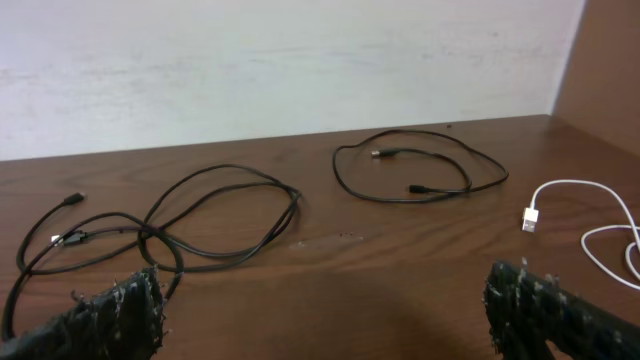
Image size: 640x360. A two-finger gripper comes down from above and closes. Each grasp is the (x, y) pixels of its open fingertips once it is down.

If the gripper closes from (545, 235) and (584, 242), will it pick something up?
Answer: No

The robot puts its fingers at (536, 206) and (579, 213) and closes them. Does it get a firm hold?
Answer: No

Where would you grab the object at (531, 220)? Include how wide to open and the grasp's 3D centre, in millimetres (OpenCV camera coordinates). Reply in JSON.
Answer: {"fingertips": [[511, 215], [545, 222]], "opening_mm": 34, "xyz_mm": [242, 47, 370]}

